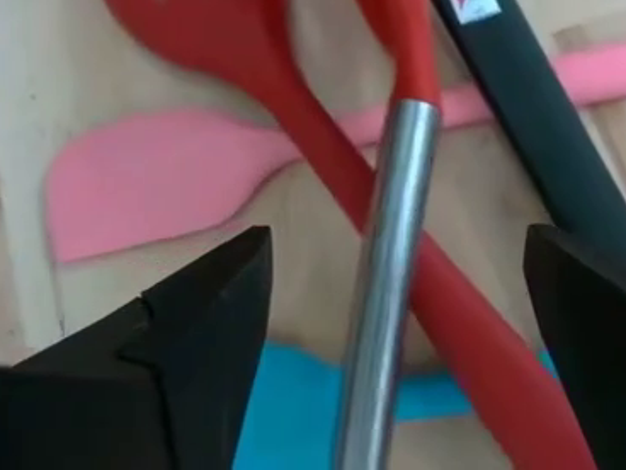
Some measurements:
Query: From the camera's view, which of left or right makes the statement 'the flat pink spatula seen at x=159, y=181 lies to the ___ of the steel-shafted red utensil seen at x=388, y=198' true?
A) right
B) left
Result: B
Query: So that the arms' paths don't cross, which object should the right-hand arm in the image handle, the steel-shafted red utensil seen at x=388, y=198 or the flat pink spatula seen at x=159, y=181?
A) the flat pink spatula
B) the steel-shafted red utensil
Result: B
